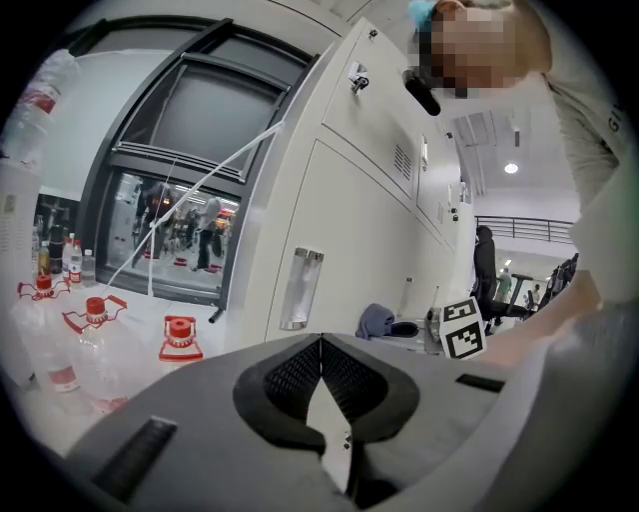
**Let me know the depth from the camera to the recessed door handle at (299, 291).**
7.2 in

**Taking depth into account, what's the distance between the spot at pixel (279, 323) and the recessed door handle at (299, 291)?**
1.9 in

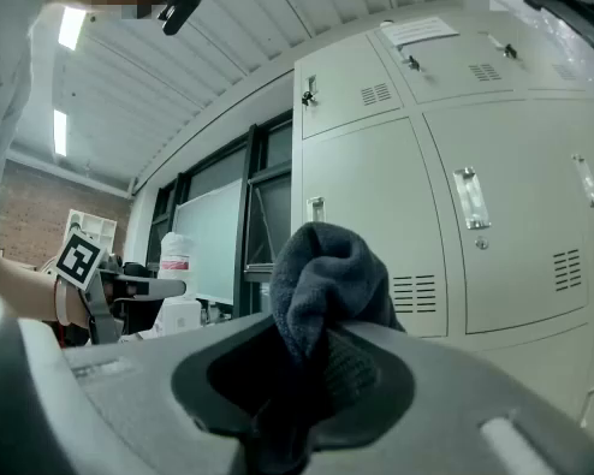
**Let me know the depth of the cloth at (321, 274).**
3.6 in

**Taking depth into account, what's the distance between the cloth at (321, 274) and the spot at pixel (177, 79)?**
97.3 in

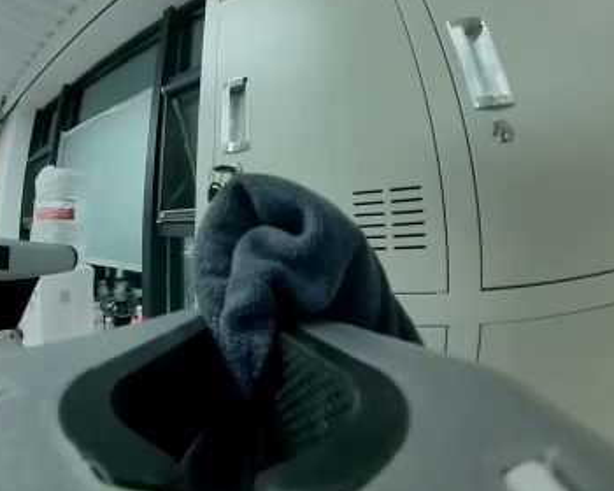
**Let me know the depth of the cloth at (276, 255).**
3.7 in

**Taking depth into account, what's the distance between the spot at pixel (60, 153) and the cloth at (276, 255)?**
123.3 in

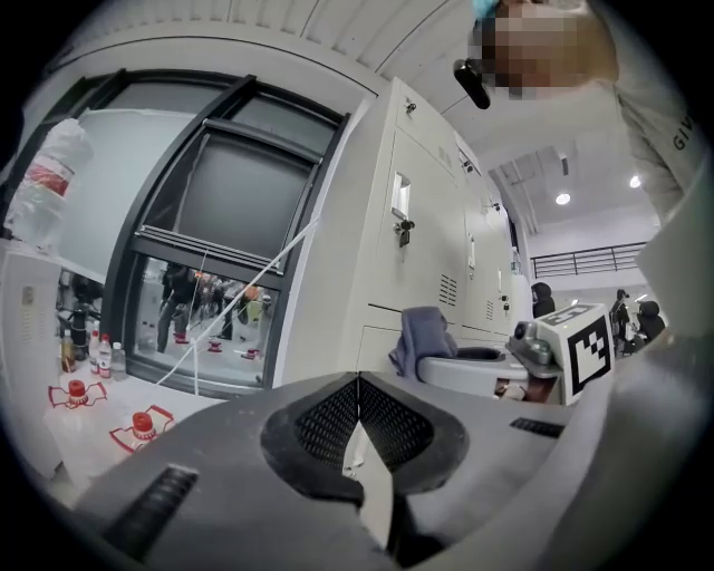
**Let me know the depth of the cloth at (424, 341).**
6.1 in

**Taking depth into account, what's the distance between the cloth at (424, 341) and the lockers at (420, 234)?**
9.0 in

